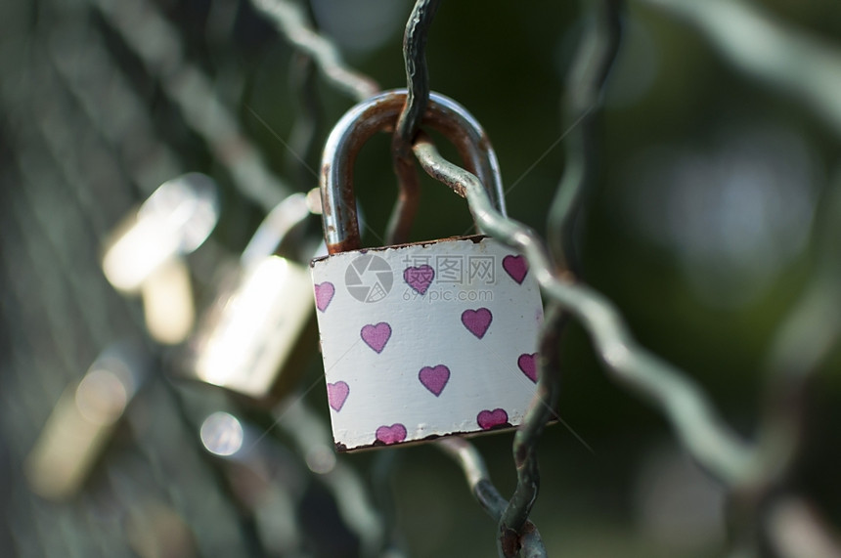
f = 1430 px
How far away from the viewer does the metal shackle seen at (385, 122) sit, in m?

The metal shackle seen at (385, 122) sits about 0.256 m away.

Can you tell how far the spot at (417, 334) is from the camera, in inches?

It's 9.3 in away.

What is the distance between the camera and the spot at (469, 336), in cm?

The spot at (469, 336) sits about 23.4 cm away.

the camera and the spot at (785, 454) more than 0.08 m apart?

Yep

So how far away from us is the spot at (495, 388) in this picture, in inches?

9.2 in from the camera.

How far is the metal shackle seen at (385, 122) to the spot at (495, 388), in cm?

I get 5.4 cm.

